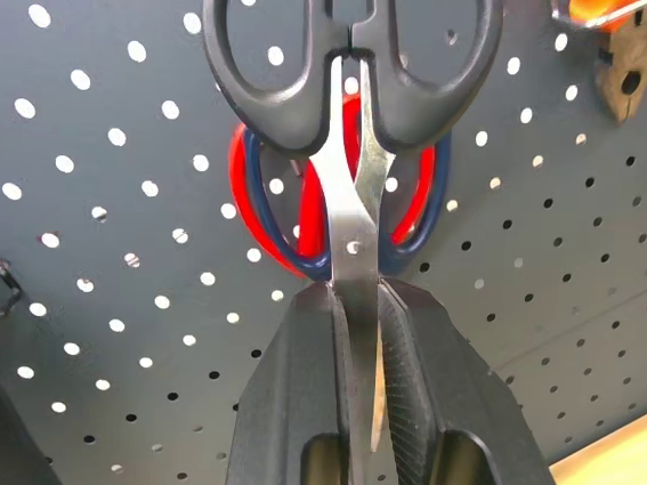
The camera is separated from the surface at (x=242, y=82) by 9.3 cm.
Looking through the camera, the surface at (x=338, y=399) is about 6.4 cm away.
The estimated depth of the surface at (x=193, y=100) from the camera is 17.5 cm.
